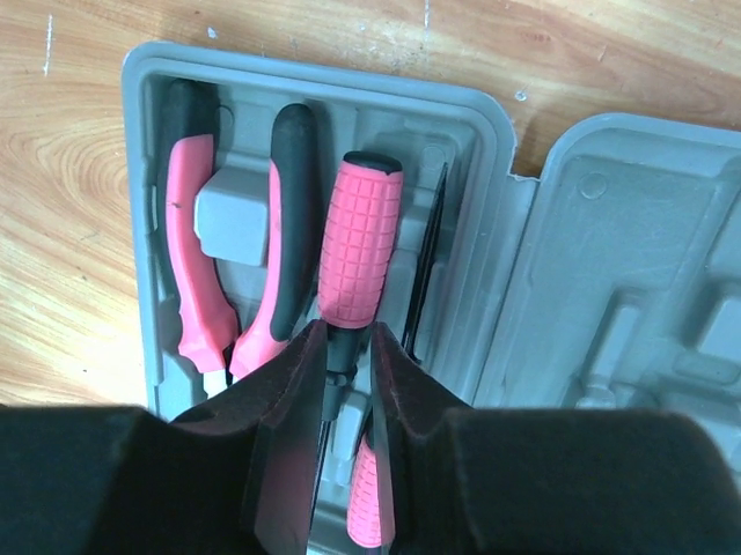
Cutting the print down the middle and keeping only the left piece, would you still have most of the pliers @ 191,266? yes
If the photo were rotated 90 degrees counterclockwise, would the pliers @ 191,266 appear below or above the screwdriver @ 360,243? below
